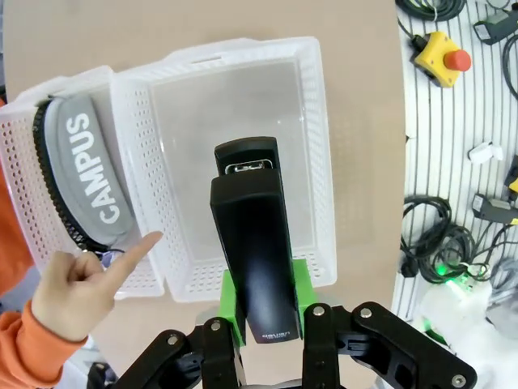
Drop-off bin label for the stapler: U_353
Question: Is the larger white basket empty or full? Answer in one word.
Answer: Empty

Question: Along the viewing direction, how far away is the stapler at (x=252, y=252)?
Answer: It's 115 millimetres away.

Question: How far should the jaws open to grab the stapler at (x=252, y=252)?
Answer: It measures about 27 millimetres.

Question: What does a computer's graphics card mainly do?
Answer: It processes and produces the images shown on the screen.

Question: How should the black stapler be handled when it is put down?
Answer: Lower it gently before releasing

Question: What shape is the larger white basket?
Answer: The larger white basket is roughly rectangular.

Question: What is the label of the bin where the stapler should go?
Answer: U_353

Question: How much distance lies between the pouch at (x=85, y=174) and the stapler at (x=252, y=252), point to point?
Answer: Best guess: 309 millimetres.

